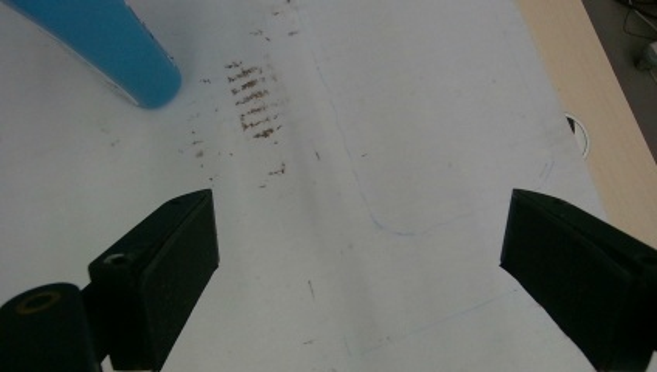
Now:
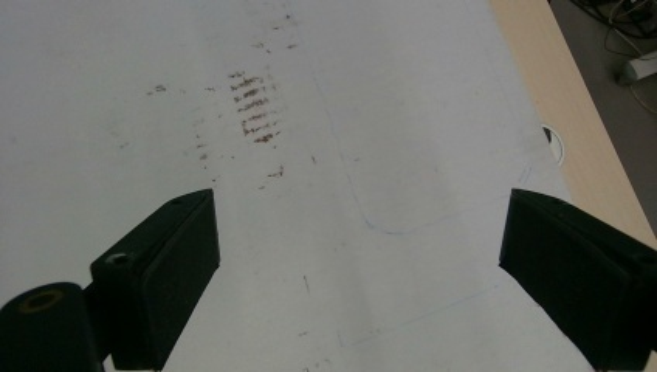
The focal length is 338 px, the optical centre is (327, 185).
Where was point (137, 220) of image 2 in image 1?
[130, 223]
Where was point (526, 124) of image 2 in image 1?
[547, 114]
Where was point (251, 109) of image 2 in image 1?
[250, 102]
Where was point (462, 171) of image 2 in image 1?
[478, 166]
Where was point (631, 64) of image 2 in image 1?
[652, 47]
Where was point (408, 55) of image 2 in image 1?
[419, 40]
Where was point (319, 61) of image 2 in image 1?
[323, 48]
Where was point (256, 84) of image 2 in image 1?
[255, 75]
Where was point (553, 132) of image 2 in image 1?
[577, 122]
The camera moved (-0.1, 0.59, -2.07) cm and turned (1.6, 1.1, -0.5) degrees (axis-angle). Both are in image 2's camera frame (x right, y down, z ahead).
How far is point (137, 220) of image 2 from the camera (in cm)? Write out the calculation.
Same point in image 1: (130, 223)
Lens distortion: small
Without the rotation = (130, 223) rotated by (-1.6, -1.1, 0.5) degrees = (120, 231)
Parallax in x = 120 − 137 = -17 px
Pixels from centre = 120 − 327 = -207 px
Depth = (focal length × move right − pixels from centre × move ahead) / parallax = (338 × (-0.1) − (-207) × (-2.07)) / (-17) = (-33.8 − 428.49) / (-17) = -462.29 / (-17) = 27.2 cm
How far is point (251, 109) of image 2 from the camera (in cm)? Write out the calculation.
Same point in image 1: (250, 102)
Lens distortion: small
Without the rotation = (250, 102) rotated by (-1.6, -1.1, 0.5) degrees = (244, 111)
Parallax in x = 244 − 251 = -7 px, too small to triangulate
Depth by eye ≈ 30.2 cm
